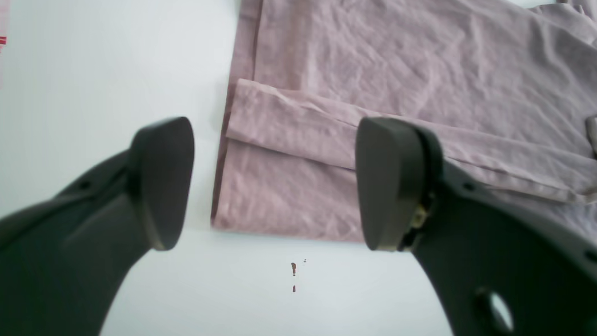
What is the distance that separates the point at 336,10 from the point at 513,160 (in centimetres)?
24.2

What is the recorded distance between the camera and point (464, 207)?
7.3 centimetres

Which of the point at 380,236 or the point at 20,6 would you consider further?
the point at 20,6

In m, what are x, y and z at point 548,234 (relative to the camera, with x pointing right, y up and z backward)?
(0.045, -0.012, -0.059)

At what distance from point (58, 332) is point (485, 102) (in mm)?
403

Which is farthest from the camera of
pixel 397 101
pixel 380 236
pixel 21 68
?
pixel 397 101

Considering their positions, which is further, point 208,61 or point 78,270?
point 208,61

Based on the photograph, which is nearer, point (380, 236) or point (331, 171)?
point (380, 236)

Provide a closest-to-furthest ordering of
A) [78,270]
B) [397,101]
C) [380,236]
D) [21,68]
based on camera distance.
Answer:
[78,270], [380,236], [21,68], [397,101]

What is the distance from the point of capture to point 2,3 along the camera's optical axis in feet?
0.762

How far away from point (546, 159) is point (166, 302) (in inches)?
15.85

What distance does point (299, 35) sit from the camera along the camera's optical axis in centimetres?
29.6

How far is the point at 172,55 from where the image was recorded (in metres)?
0.261

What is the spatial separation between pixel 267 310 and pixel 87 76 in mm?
238

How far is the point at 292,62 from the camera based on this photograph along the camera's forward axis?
29.1 centimetres

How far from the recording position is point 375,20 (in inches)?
12.73

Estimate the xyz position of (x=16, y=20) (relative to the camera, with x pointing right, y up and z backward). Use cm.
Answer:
(-23.0, 12.0, -23.3)

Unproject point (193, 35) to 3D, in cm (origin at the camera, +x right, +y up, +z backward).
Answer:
(-9.4, 11.9, -26.9)

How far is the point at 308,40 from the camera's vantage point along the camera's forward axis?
297 mm

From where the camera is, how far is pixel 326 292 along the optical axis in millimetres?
263

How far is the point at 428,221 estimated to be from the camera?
8.4cm

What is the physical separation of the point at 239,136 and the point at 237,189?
0.146ft

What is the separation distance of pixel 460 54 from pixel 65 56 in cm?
38.9
